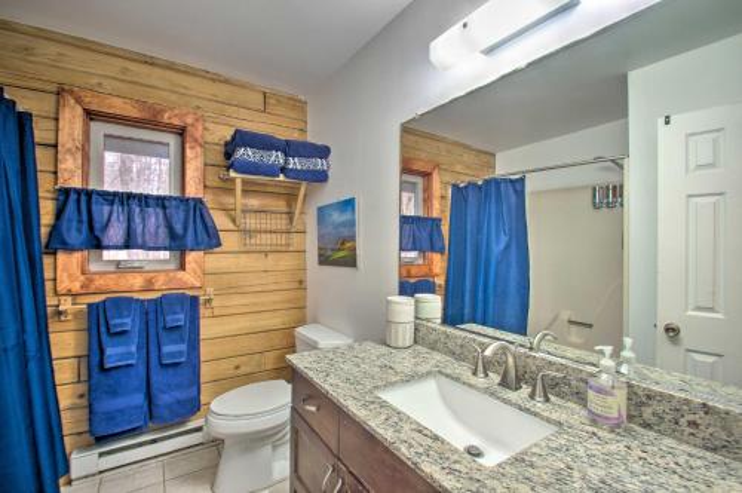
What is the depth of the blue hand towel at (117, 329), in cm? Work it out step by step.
Opposite edges: (119, 297), (119, 367)
Physical span ≈ 37.0 cm
Span in the image = 367 - 297 = 70 px
Focal length ≈ 330 px
Depth = focal length × physical span / span in the image = 330 × 37.0 / 70 = 174.4 cm
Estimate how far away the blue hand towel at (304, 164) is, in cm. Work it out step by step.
Opposite edges: (284, 161), (330, 161)
Physical span ≈ 28.4 cm
Span in the image = 330 - 284 = 46 px
Depth = focal length × physical span / span in the image = 330 × 28.4 / 46 = 203.7 cm
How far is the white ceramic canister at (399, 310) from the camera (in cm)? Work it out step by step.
Opposite edges: (386, 309), (415, 309)
Physical span ≈ 12.2 cm
Span in the image = 415 - 386 = 29 px
Depth = focal length × physical span / span in the image = 330 × 12.2 / 29 = 138.8 cm
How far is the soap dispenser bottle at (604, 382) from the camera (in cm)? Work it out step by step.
Opposite edges: (607, 345), (607, 427)
Physical span ≈ 19.5 cm
Span in the image = 427 - 345 = 82 px
Depth = focal length × physical span / span in the image = 330 × 19.5 / 82 = 78.5 cm
